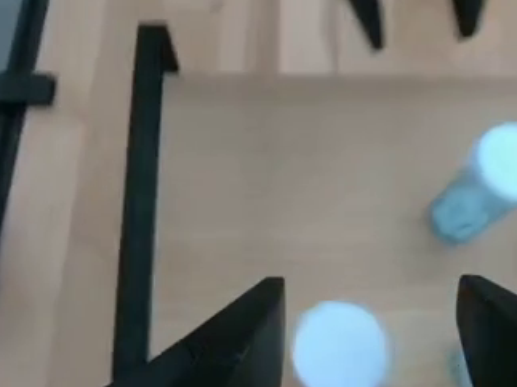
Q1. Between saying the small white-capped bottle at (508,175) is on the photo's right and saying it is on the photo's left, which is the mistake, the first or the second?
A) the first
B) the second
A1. B

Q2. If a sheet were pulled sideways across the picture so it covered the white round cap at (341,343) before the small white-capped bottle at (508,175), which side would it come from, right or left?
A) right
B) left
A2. B

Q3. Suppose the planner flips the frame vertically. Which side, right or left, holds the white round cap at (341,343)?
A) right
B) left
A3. A

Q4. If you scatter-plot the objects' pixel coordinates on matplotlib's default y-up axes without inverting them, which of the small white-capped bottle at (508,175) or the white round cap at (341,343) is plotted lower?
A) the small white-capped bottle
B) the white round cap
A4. A

